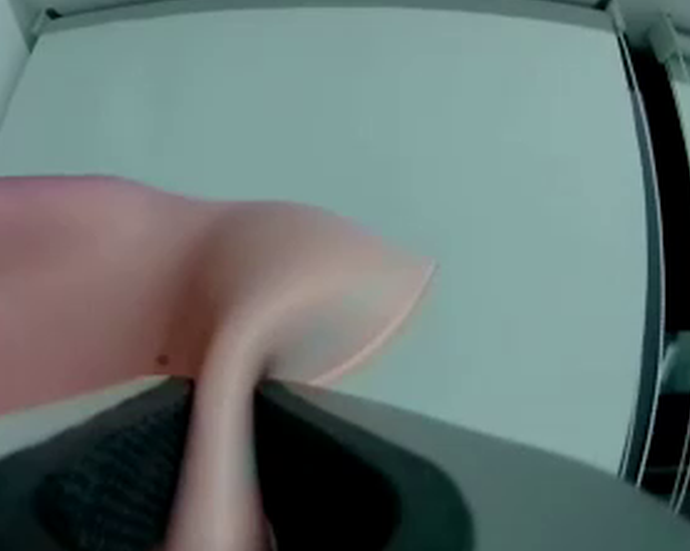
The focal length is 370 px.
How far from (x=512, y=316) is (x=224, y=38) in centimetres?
65.1

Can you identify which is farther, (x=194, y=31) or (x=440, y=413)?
(x=194, y=31)

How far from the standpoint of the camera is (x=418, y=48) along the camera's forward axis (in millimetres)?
560

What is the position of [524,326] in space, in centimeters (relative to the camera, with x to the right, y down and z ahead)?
(24.3, 7.3, 52.5)

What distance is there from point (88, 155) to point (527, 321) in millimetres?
769

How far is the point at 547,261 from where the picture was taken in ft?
1.75

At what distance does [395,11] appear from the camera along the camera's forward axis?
568 mm

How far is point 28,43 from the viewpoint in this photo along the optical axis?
59.6 cm

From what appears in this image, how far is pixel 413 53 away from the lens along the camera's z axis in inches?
22.02

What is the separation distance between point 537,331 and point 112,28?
959 millimetres

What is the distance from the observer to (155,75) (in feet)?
1.86

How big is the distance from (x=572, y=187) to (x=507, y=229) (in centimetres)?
12.4

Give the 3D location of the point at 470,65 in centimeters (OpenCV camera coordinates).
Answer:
(21.8, -32.0, 55.6)

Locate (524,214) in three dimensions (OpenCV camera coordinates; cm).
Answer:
(25.8, -7.7, 53.8)

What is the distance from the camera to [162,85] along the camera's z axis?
0.56 meters

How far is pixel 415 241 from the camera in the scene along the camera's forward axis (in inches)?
21.07

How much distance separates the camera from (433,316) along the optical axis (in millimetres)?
527

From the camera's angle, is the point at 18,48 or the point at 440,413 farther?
the point at 18,48

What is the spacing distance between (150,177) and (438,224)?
1.507 feet

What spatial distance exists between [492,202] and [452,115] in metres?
0.14
